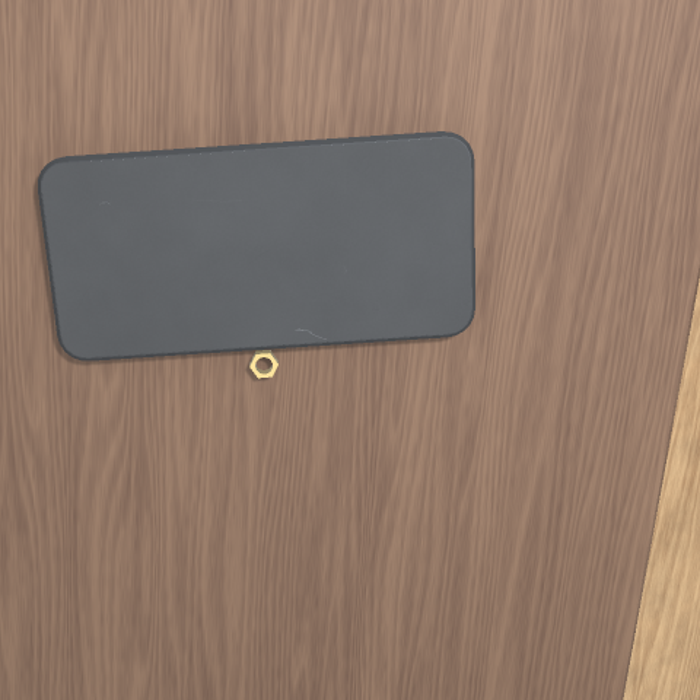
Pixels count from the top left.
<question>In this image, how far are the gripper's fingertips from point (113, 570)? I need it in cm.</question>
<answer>From the end effector fingertips to point (113, 570) it is 32.1 cm.</answer>
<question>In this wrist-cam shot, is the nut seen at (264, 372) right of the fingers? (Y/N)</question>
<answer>N</answer>
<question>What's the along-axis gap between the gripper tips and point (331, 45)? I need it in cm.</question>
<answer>In the gripper's forward direction, the gap from the tips to point (331, 45) measures 27.6 cm.</answer>
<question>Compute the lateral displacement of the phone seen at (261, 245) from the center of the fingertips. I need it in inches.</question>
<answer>For the fingers to line up with the phone seen at (261, 245), the hand should shift 0.5 in left.</answer>
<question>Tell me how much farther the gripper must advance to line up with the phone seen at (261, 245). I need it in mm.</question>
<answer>The phone seen at (261, 245) lies ahead of the gripper tips, along the gripper axis, by 267 mm.</answer>
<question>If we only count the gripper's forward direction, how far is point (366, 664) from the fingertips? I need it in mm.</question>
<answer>Only counting the approach direction, point (366, 664) is forward of the fingertip plane by 274 mm.</answer>
